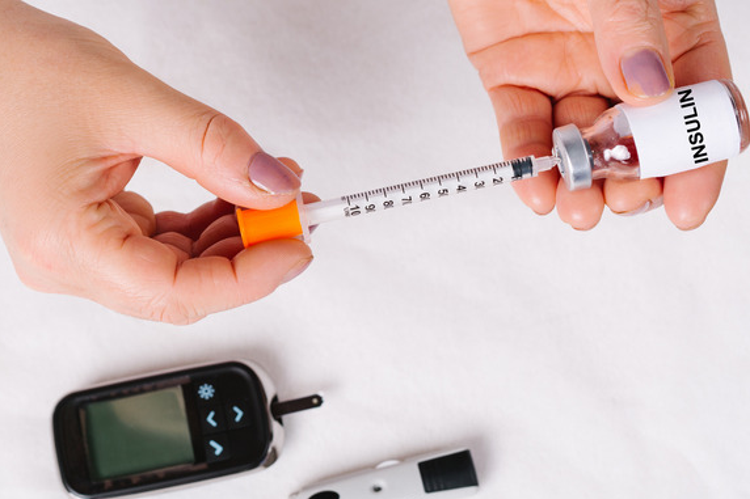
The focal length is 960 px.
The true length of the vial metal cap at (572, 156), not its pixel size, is 0.020 meters.
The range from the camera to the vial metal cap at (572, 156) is 0.298 meters.
